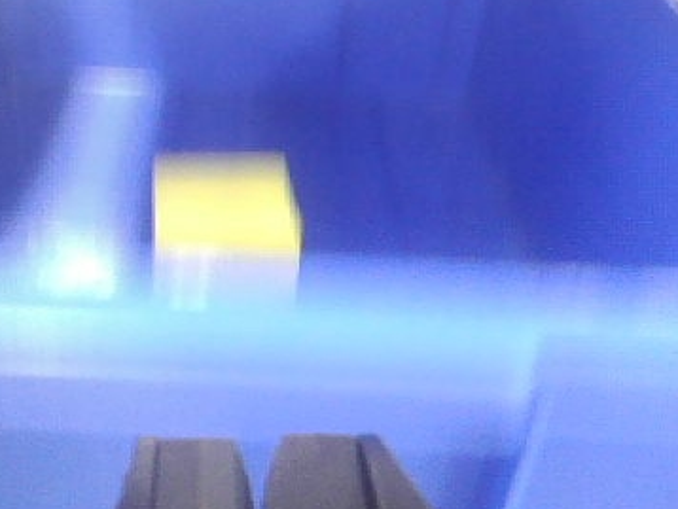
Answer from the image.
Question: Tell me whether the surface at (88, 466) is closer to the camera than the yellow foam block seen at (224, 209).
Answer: Yes.

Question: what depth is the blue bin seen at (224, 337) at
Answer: 18.8 centimeters.

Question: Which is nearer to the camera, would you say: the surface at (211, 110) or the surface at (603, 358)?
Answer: The surface at (603, 358).

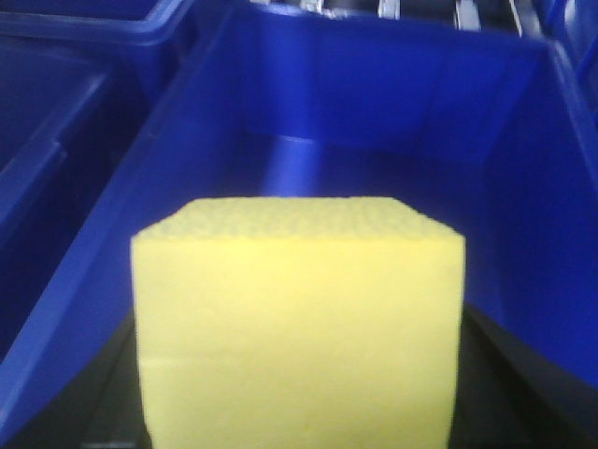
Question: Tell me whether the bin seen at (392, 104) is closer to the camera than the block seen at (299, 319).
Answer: No.

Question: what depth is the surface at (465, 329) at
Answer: 10.0 centimeters.

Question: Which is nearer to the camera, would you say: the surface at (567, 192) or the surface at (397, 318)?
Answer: The surface at (397, 318).

